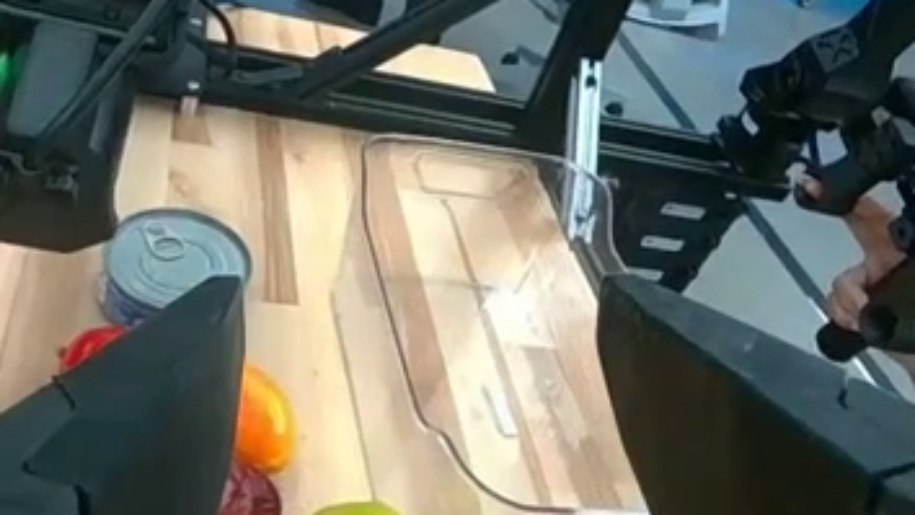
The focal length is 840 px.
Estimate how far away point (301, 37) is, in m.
0.814
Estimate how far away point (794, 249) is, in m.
2.505
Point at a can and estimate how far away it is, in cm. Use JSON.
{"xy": [171, 249], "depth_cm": 48.9}
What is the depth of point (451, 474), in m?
0.457
